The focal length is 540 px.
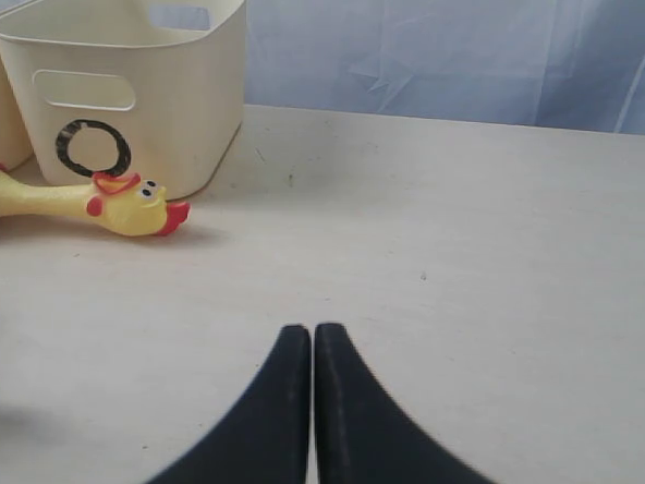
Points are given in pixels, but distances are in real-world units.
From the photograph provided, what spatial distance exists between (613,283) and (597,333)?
0.214 ft

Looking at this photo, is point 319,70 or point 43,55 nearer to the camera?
point 43,55

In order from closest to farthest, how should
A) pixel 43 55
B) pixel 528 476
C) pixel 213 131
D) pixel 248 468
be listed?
pixel 248 468 < pixel 528 476 < pixel 43 55 < pixel 213 131

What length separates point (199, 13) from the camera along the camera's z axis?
63.1 cm

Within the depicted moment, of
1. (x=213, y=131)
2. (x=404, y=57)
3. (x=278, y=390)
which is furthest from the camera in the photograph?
(x=404, y=57)

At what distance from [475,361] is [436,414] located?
0.178 ft

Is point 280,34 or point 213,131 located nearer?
point 213,131

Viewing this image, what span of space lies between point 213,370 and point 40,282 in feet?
0.53

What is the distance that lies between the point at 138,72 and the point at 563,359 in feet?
1.19

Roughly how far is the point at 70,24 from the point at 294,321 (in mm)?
388

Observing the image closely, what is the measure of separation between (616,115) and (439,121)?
0.928 feet

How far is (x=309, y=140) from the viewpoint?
618 millimetres

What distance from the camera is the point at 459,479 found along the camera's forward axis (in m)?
0.06

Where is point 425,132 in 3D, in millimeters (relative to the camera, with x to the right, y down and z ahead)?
(125, -133, 650)

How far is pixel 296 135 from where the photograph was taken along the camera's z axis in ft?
2.06

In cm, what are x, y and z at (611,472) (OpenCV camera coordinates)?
(16.0, 12.7, 30.8)

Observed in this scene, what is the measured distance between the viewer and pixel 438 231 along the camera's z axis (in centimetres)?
48.4

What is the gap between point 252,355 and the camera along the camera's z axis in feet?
1.18

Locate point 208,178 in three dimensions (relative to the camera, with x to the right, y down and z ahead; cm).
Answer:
(-11.3, -6.3, 52.7)

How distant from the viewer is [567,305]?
415 mm

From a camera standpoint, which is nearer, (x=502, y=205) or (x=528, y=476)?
(x=528, y=476)

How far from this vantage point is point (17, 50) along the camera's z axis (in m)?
0.39

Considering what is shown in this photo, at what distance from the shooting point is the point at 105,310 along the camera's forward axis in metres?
0.39
